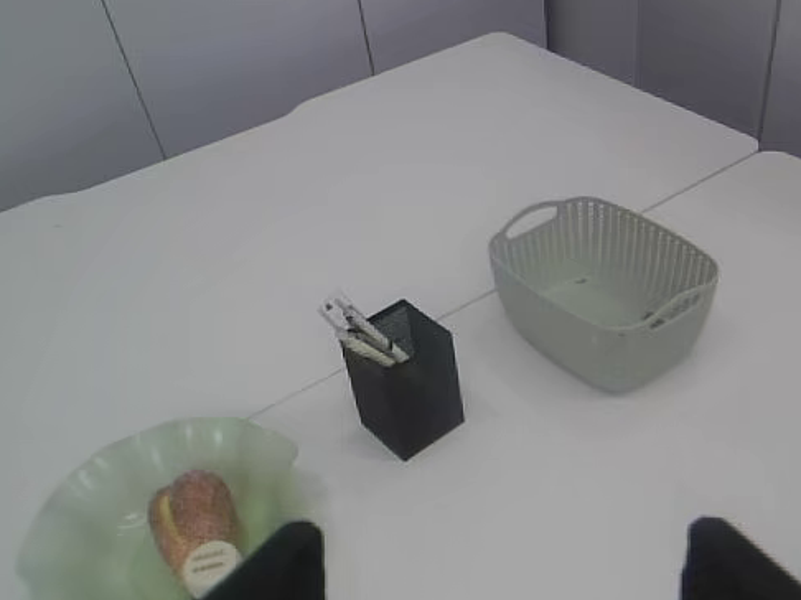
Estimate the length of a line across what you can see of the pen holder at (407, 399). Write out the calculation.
Real span ≈ 12.9 cm
Edges: (387, 309), (424, 447)
Span in pixels = √((424 - 387)² + (447 - 309)²) = 143 px
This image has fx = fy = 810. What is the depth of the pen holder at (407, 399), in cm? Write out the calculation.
Distance from the camera = focal length · real span / span in pixels = 810 · 12.9 / 143 = 73.1 cm
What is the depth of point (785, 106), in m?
1.282
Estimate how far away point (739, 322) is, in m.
0.825
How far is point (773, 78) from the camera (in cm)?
127.9
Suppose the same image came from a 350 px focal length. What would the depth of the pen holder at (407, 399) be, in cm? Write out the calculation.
Distance from the camera = focal length · real span / span in pixels = 350 · 12.9 / 143 = 31.6 cm
